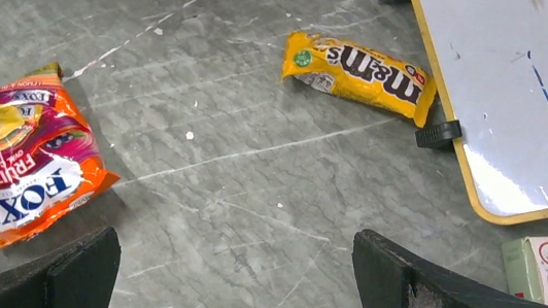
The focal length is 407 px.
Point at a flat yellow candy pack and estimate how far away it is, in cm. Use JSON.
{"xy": [358, 74], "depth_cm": 31.2}
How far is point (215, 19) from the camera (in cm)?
37.6
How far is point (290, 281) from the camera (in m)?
0.305
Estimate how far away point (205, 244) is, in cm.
31.9
